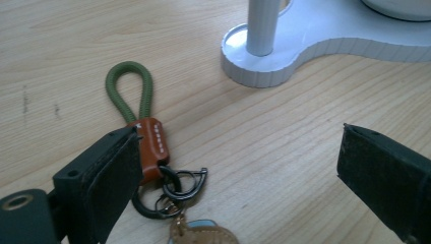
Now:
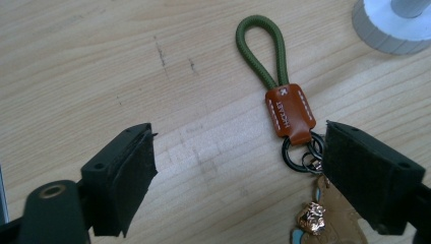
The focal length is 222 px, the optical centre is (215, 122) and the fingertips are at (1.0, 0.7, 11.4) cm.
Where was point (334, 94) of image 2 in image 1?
[201, 127]
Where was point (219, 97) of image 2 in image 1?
[77, 140]
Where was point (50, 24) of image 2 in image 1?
out of view
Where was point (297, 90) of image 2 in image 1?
[153, 124]
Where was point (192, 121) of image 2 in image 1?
[38, 169]
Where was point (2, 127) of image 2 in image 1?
out of view
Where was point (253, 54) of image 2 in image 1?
[121, 95]
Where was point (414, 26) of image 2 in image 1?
[266, 62]
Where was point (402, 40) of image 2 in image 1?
[254, 72]
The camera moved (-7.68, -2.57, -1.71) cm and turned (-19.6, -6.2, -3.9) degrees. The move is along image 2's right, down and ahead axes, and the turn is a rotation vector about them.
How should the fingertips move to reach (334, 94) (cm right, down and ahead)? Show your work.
Match in image 1: (201, 127)
Lens distortion: small
Corrected for the turn = (201, 127) rotated by (19.6, 6.2, 3.9) degrees = (228, 48)
Parallax in x = 228 - 334 = -106 px
Pixels from centre = 228 - 215 = 13 px
Depth = (focal length * move right - pixels from centre * move ahead) / parallax = (222 * (-7.68) - 13 * (-1.71)) / (-106) = (-1704.96 - (-22.23)) / (-106) = -1682.73 / (-106) = 15.9 cm
Right of the camera = (x - centre x) * depth / focal length = (334 - 215) * 15.9 / 222 = 8.5 cm
Down from the camera = (y - centre y) * depth / focal length = (94 - 122) * 15.9 / 222 = -2.0 cm
Offset = (right, down, depth) - fingertips = (8.5, -2.0, 15.9) - (1.0, 0.7, 11.4) = (7.5, -2.7, 4.5) cm
Between the fingers? no
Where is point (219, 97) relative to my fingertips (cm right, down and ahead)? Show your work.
Match in image 1: (77, 140)
Lens distortion: small
Corrected for the turn = (77, 140) rotated by (19.6, 6.2, 3.9) degrees = (106, 55)
Parallax in x = 106 - 219 = -113 px
Pixels from centre = 106 - 215 = -109 px
Depth = (focal length * move right - pixels from centre * move ahead) / parallax = (222 * (-7.68) - (-109) * (-1.71)) / (-113) = (-1704.96 - 186.39) / (-113) = -1891.35 / (-113) = 16.7 cm
Right of the camera = (x - centre x) * depth / focal length = (219 - 215) * 16.7 / 222 = 0.3 cm
Down from the camera = (y - centre y) * depth / focal length = (97 - 122) * 16.7 / 222 = -1.9 cm
Offset = (right, down, depth) - fingertips = (0.3, -1.9, 16.7) - (1.0, 0.7, 11.4) = (-0.7, -2.6, 5.3) cm
Between the fingers? no
